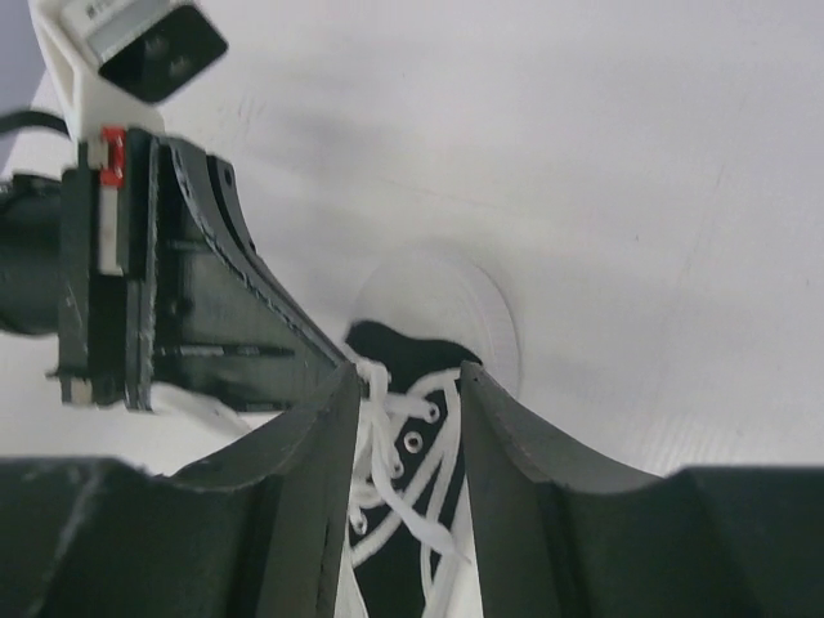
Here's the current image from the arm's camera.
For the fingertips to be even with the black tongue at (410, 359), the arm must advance 2.4 inches.
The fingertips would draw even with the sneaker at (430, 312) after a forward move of 3.2 inches.
